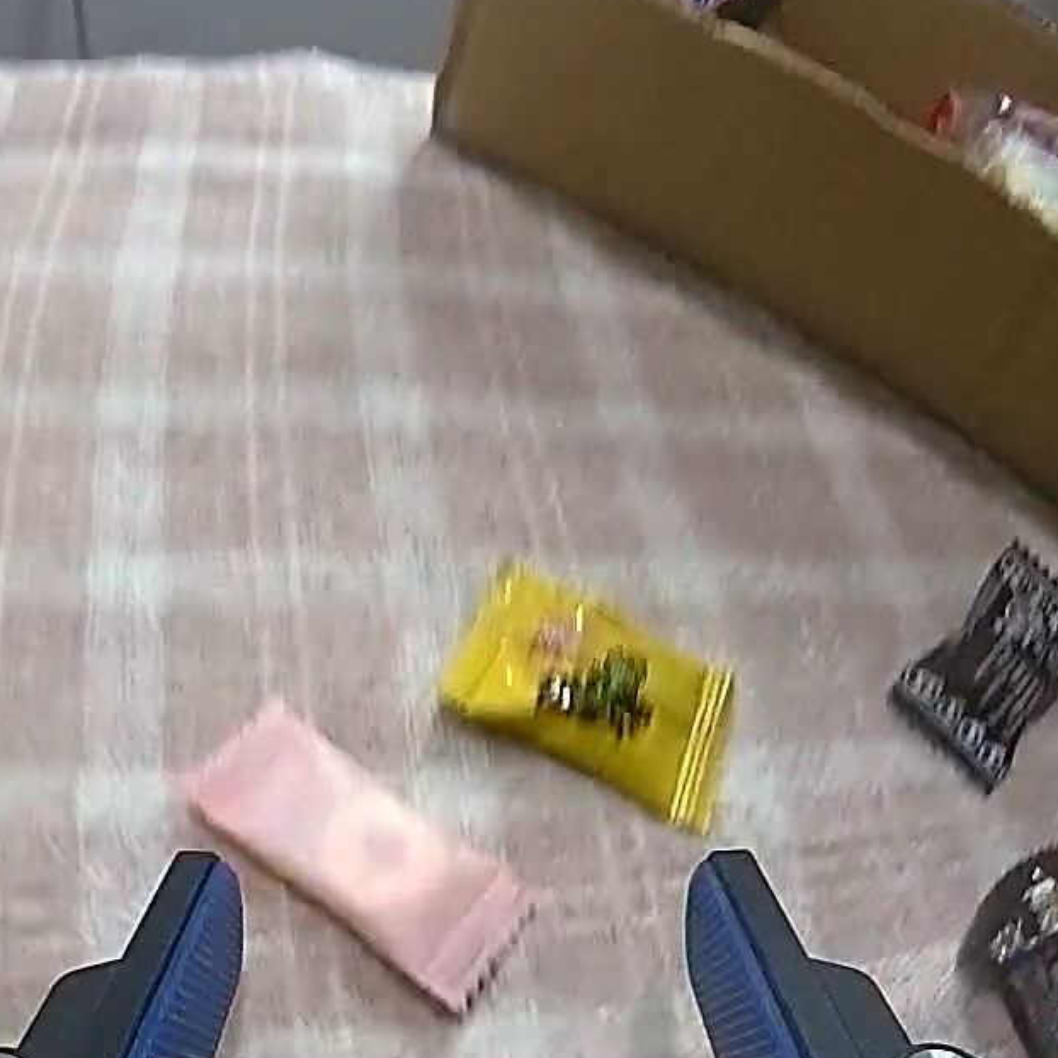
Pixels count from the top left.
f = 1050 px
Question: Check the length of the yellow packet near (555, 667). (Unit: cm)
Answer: 4.7 centimeters.

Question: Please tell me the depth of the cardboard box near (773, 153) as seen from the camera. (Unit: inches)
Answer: 7.9 inches.

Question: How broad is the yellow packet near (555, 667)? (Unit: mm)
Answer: 25 millimeters.

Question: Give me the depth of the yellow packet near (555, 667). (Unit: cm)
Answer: 16.1 centimeters.

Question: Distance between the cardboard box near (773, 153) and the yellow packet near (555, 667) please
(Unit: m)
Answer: 0.124 meters.

